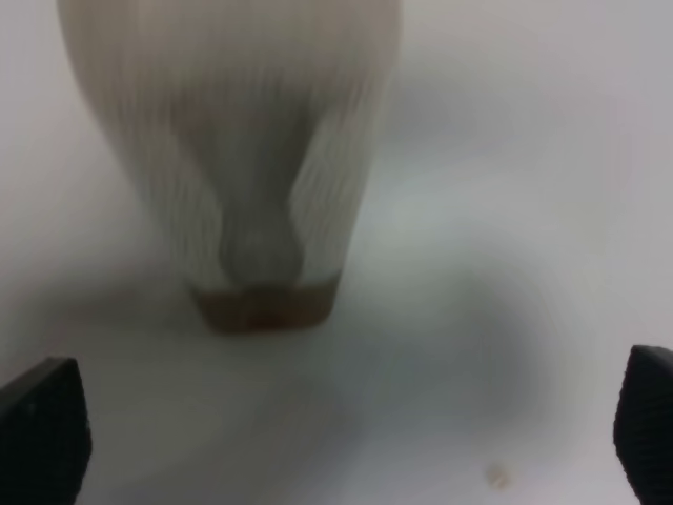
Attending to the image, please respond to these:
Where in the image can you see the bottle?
[236,158]

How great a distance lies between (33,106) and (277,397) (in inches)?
4.73

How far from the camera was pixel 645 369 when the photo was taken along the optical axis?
11.2cm

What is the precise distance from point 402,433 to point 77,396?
0.311ft

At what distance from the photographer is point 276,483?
0.560ft

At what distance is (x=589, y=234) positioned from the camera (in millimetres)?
213

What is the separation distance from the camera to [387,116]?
22.2 cm

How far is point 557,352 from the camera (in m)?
0.195

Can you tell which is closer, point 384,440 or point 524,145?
point 384,440

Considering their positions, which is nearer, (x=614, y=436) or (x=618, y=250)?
(x=614, y=436)

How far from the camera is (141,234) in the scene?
19.1cm

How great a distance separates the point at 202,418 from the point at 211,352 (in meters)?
0.018

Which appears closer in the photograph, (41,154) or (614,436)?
(614,436)

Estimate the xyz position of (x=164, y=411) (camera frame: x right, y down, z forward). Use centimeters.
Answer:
(-4.6, 4.2, 17.4)

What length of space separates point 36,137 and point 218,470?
116 millimetres

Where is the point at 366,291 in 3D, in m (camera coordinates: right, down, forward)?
(0.010, 0.011, 0.195)

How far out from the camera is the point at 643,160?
228 mm

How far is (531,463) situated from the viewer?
180 mm
